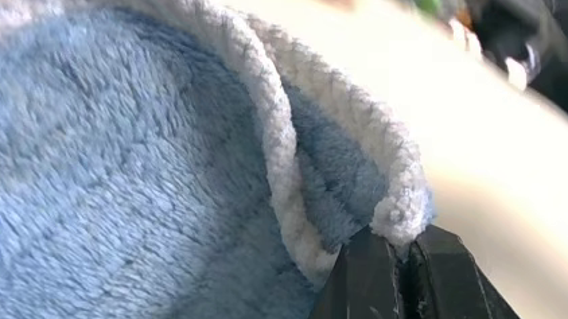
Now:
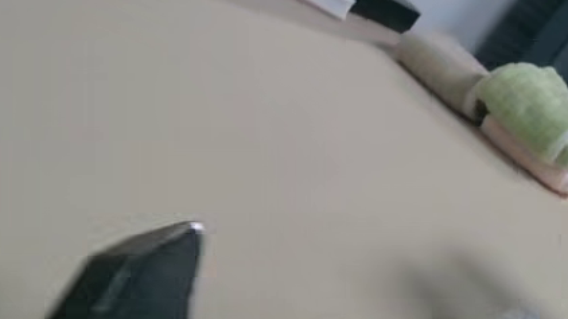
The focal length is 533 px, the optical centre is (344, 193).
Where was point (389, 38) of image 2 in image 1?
out of view
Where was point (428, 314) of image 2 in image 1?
hidden
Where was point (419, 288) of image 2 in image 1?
hidden
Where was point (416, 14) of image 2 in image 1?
out of view
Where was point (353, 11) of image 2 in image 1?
out of view
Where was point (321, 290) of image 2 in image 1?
out of view
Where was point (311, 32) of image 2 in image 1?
out of view
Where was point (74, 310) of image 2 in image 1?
on the gripper
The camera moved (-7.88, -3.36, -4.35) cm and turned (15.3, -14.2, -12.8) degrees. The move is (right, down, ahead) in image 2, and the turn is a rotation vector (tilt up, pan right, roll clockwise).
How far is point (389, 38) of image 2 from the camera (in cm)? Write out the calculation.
In image 1: out of view, so can't triangulate
Depth by eye ≈ 71.0 cm
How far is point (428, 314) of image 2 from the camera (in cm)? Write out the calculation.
In image 1: hidden, so can't triangulate
Depth by eye ≈ 22.7 cm
